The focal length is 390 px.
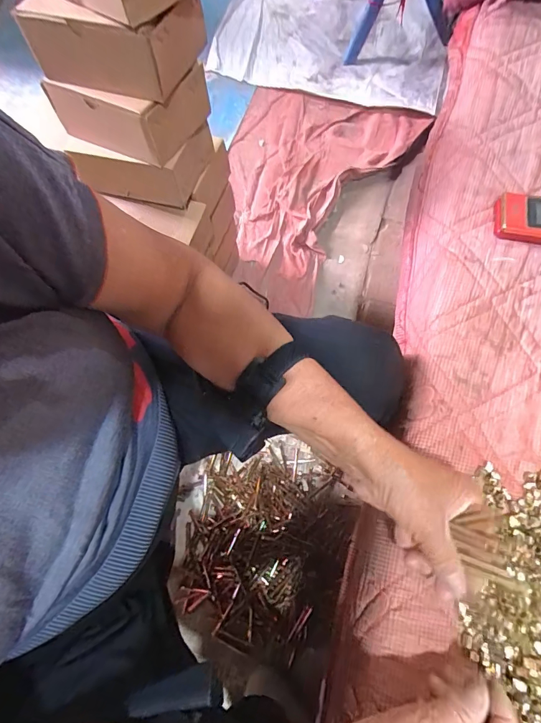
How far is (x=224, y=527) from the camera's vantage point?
2.530ft

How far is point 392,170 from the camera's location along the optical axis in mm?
1023

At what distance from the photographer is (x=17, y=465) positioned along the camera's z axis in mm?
274

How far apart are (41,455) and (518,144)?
0.62 m

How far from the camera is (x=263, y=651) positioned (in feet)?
2.36

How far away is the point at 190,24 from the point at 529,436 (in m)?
0.60

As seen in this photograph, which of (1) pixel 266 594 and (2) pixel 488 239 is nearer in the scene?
(2) pixel 488 239

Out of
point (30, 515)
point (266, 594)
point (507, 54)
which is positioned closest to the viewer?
point (30, 515)

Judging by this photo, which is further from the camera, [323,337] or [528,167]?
[528,167]

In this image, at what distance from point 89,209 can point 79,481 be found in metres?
0.21

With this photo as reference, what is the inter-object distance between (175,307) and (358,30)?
48.21 inches

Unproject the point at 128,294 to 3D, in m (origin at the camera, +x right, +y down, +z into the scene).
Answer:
(-0.114, -0.053, 0.311)

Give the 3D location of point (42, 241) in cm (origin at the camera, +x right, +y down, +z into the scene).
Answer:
(-14.1, -7.4, 24.1)

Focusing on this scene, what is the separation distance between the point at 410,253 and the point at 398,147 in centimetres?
70.0

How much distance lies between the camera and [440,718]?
0.26 metres

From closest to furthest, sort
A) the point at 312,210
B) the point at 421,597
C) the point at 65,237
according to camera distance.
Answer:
the point at 65,237, the point at 421,597, the point at 312,210

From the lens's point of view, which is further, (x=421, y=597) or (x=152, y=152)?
(x=152, y=152)

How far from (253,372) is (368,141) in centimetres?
99.6

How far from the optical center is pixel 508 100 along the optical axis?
0.50 meters

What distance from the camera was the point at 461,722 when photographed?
0.26 metres

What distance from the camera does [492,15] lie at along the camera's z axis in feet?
1.80

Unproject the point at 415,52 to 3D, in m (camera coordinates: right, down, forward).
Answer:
(0.416, -0.886, 1.121)

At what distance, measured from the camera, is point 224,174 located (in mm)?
666
